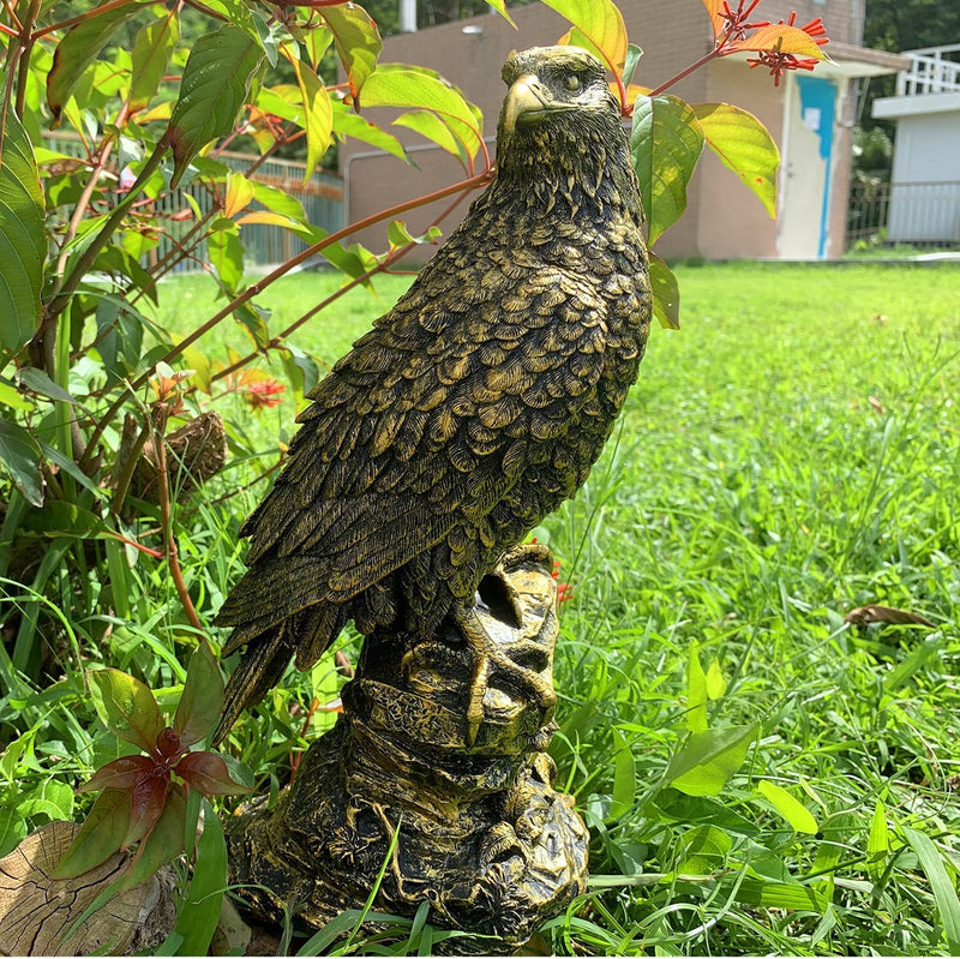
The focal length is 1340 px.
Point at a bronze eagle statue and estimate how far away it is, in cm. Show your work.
Pixel: (460, 393)
Edges: (220, 738), (618, 109)
Apparent span = √((618 - 220)² + (738 - 109)²) = 744 px
Physical span ≈ 41.2 cm
Depth = focal length × physical span / apparent span = 1340 × 41.2 / 744 = 74.2 cm
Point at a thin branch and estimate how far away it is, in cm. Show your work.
Pixel: (273, 279)
Edges: (82, 462), (492, 171)
Apparent span = √((492 - 82)² + (462 - 171)²) = 503 px
Physical span ≈ 32.7 cm
Depth = focal length × physical span / apparent span = 1340 × 32.7 / 503 = 87.1 cm
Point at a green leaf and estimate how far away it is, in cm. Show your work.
Pixel: (211, 91)
Edges: (171, 185), (241, 30)
Apparent span = √((241 - 171)² + (185 - 30)²) = 170 px
Physical span ≈ 9.2 cm
Depth = focal length × physical span / apparent span = 1340 × 9.2 / 170 = 72.5 cm
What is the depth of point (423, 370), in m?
0.731
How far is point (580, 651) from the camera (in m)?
1.024
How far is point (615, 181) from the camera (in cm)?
75.8
